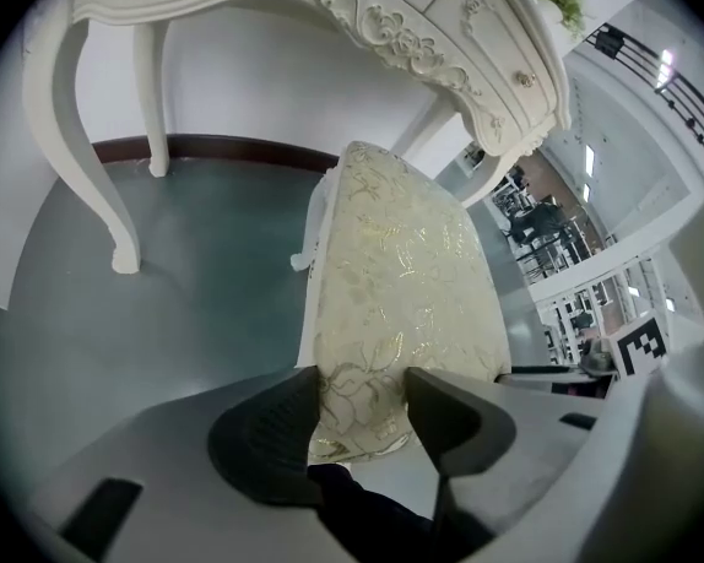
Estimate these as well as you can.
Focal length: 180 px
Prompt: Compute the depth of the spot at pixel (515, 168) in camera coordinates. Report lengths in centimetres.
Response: The camera is 369.5cm from the spot at pixel (515, 168).

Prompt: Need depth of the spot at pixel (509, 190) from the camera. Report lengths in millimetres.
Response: Somewhere near 3879mm.

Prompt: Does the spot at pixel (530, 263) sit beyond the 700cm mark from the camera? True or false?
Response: False

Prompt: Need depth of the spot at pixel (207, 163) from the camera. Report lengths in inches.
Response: 21.4in or so.

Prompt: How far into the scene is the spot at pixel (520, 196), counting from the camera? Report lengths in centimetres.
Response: Roughly 363.6cm.

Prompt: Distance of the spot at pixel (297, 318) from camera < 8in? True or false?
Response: False

